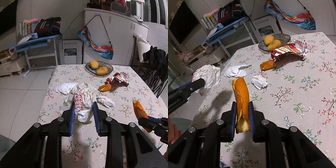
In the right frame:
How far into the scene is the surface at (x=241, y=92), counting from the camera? Approximately 11.3 cm.
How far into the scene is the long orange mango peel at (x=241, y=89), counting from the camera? Approximately 11.5 cm.
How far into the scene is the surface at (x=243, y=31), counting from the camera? Approximately 130.8 cm.
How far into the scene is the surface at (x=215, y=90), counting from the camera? Approximately 32.9 cm.
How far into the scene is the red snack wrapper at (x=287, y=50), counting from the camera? Approximately 22.8 cm.
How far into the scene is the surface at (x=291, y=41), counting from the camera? Approximately 33.8 cm.
